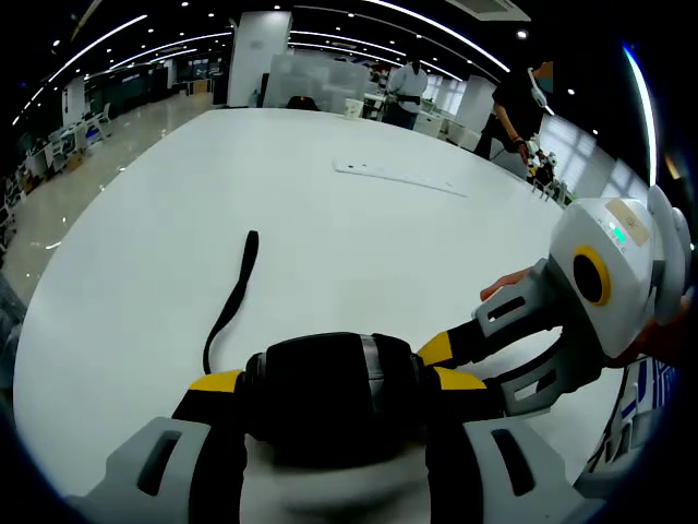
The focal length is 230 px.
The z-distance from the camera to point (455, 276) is 257 mm.
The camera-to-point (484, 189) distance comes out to 567 mm.
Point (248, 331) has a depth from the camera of 163 mm.
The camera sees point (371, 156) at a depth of 480 mm.
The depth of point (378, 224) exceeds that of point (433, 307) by 77 mm.
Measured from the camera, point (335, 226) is 272 mm away.
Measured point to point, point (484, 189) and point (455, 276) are 485 mm apart.
